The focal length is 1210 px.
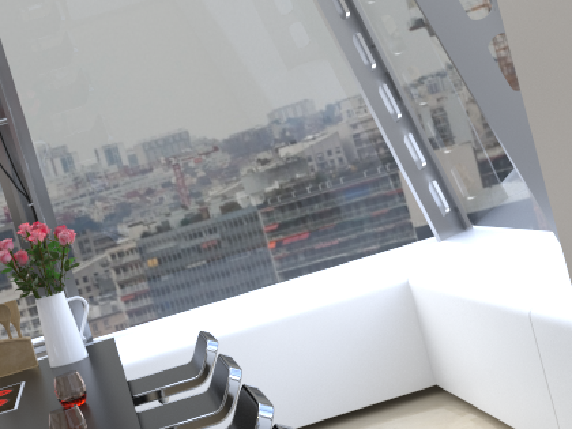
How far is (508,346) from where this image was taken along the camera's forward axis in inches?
191

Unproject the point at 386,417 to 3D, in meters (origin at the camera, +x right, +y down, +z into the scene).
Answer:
(0.51, 1.03, 6.12)

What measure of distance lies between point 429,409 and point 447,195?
1287 mm

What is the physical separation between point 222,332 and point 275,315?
0.95 feet

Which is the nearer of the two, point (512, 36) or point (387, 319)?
point (512, 36)

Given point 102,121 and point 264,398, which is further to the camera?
point 102,121

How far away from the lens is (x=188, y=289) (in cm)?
655

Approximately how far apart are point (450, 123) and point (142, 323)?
1.97 metres

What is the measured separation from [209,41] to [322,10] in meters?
0.60

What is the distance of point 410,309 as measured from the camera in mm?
6260

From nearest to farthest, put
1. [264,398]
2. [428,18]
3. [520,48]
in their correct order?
1. [520,48]
2. [264,398]
3. [428,18]

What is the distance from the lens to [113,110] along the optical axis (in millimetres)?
6185

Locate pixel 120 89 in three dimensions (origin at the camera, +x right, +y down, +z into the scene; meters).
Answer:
(-0.84, -0.64, 6.16)

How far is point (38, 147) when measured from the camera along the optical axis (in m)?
6.14

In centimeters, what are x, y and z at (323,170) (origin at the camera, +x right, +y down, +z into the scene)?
(20, -23, 655)

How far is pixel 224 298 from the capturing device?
6620mm

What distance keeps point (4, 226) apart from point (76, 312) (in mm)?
609

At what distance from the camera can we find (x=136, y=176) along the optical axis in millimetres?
6308

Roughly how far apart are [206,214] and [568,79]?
5465mm

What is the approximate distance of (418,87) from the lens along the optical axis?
20.1 feet

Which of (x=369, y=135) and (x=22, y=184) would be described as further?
(x=369, y=135)

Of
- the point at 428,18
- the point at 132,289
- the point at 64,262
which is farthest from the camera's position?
the point at 132,289

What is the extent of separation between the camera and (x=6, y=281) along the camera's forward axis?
6.29 m
